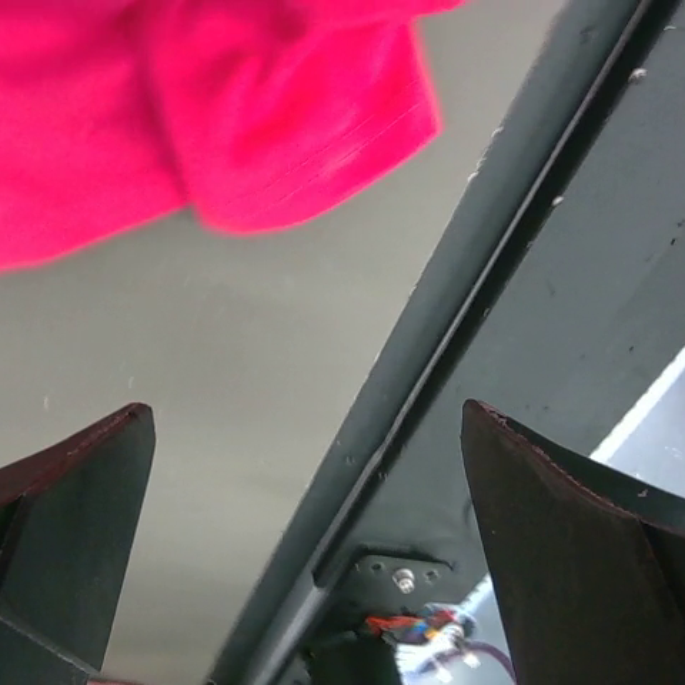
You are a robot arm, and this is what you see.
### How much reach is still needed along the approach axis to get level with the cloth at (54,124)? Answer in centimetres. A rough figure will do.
9

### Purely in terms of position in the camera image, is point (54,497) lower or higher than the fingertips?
lower

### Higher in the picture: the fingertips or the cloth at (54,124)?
the cloth at (54,124)

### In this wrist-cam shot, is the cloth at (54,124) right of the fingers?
no

